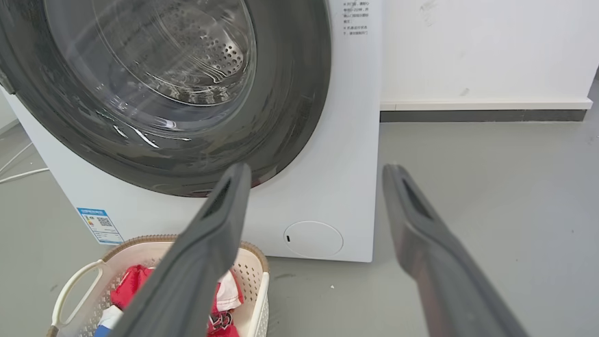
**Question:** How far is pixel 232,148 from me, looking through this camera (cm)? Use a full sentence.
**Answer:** Pixel 232,148 lies at roughly 49.0 cm from the camera.

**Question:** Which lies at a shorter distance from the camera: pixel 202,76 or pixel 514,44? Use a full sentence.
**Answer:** Looking at pixel 202,76 and pixel 514,44, the camera sits closer to pixel 202,76.

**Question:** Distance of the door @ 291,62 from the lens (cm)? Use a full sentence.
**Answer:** The camera sees the door @ 291,62 at a depth of 39.2 cm.

